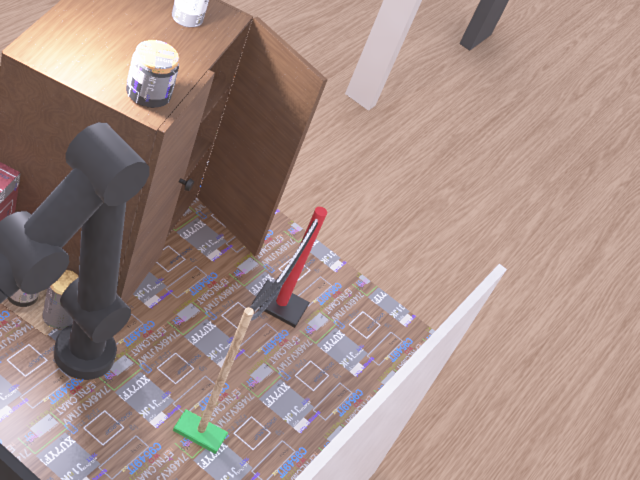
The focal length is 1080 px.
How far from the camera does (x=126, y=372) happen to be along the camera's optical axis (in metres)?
2.216

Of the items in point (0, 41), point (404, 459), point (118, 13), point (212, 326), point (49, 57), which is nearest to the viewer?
point (49, 57)

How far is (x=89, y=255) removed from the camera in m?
1.916

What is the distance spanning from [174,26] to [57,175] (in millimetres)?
373

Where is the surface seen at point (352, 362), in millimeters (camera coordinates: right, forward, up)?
(73, 2412, -275)

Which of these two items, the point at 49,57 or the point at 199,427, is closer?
the point at 49,57

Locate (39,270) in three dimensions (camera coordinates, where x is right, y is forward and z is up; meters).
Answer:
(-0.458, 1.756, -0.050)

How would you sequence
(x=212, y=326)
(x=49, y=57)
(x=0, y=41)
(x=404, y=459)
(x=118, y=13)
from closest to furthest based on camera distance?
(x=49, y=57) → (x=118, y=13) → (x=212, y=326) → (x=404, y=459) → (x=0, y=41)

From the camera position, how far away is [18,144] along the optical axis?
81.07 inches

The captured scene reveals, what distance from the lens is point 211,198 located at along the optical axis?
8.415 ft

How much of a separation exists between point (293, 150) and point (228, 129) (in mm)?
204

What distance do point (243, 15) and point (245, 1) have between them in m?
2.107

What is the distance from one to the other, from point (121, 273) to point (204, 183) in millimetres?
438

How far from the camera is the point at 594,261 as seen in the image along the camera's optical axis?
3841 millimetres

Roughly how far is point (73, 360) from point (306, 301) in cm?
57.0

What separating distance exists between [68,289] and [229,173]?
552 millimetres

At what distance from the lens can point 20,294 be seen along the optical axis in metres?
2.215

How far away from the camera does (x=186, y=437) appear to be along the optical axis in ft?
7.054

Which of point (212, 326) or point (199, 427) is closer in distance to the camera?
point (199, 427)

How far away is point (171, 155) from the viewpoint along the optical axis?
6.738ft

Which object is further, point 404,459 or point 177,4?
point 404,459

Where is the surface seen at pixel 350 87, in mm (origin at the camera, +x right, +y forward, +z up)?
(114, 4025, 570)

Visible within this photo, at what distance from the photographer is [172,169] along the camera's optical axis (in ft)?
6.963
